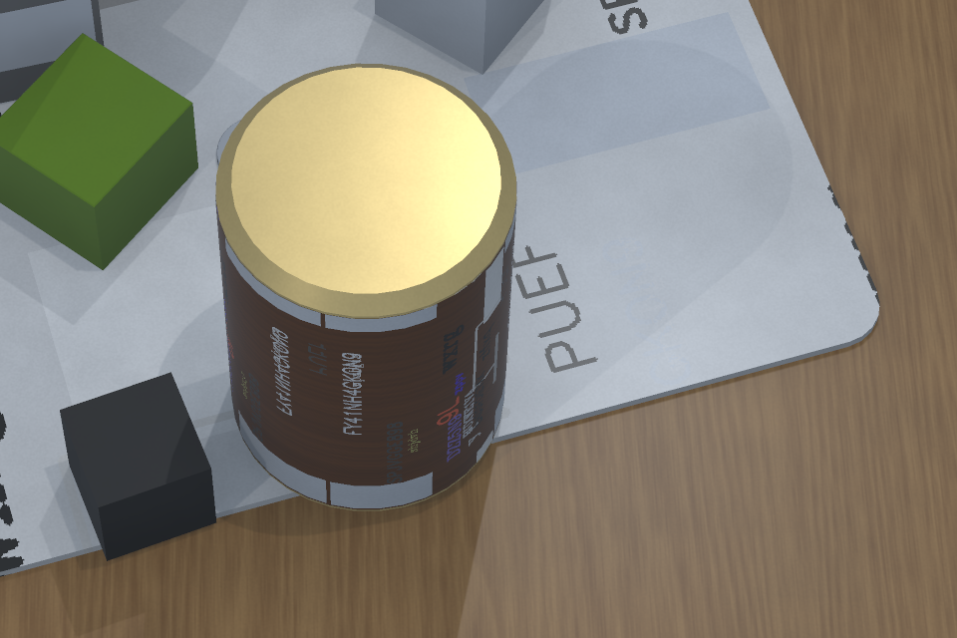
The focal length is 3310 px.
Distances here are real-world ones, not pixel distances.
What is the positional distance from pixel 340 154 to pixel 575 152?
14.8cm

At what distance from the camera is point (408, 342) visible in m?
0.81

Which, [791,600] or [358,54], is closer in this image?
[791,600]

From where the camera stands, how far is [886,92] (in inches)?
37.92

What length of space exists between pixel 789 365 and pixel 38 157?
0.21 meters

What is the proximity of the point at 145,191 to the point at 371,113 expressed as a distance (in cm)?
11.9

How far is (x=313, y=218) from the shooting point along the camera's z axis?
31.62 inches

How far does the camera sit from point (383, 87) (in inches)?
32.41

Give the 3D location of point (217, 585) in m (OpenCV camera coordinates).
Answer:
(-0.069, 0.071, 0.877)

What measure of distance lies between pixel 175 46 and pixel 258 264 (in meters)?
0.18

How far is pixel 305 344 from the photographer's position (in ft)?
2.66

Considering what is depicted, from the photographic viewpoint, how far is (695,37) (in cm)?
96.8

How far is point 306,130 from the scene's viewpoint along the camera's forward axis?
81.6 centimetres

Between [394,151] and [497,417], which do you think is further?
[497,417]

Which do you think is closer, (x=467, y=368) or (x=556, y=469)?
(x=467, y=368)

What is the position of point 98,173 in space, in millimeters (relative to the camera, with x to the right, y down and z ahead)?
(-103, -39, 899)

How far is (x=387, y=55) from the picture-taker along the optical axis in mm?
962

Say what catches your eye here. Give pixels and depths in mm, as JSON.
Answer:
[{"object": "block", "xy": [95, 151], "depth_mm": 903}, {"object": "can", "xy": [367, 283], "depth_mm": 794}]
